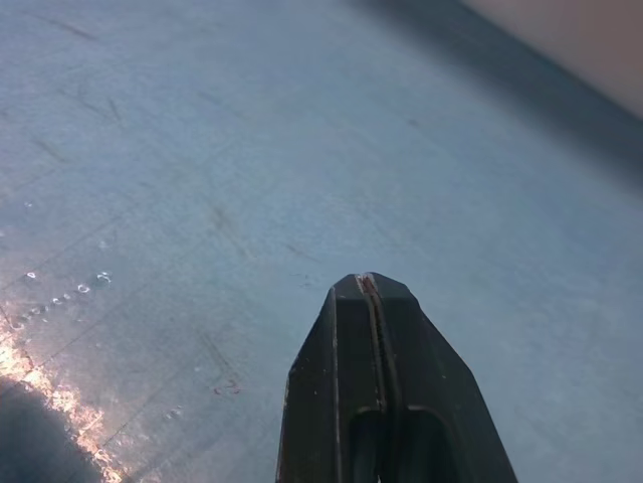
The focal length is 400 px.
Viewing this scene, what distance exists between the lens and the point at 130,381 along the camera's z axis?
0.450 ft

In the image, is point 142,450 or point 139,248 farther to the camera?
point 139,248

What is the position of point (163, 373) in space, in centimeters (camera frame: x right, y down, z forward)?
(-5.6, 4.8, 14.3)

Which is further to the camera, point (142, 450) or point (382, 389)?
point (142, 450)

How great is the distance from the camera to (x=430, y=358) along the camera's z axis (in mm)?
67

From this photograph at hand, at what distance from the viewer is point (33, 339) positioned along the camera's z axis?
5.31 inches

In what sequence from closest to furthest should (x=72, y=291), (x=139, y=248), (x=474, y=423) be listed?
(x=474, y=423) → (x=72, y=291) → (x=139, y=248)

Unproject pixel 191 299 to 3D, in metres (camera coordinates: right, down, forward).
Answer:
(-0.052, 0.024, 0.164)

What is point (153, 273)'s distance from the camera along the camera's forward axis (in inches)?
6.46

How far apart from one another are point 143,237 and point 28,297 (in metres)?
0.047

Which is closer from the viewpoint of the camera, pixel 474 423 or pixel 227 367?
pixel 474 423

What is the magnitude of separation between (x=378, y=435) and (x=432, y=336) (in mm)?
20

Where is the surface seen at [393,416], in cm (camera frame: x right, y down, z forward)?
(1.2, 2.7, 6.1)

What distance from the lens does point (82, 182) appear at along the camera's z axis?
0.179 metres

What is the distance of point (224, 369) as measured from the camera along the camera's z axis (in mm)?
152

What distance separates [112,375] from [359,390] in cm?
11.0

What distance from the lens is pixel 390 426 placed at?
0.201 ft

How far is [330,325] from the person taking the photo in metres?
0.075

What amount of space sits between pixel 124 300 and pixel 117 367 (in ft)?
0.087

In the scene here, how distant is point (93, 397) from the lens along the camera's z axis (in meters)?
0.131

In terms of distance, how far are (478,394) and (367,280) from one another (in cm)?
3.2

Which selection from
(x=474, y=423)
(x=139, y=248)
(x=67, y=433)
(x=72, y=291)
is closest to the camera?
(x=474, y=423)

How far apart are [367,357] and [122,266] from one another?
0.424 ft
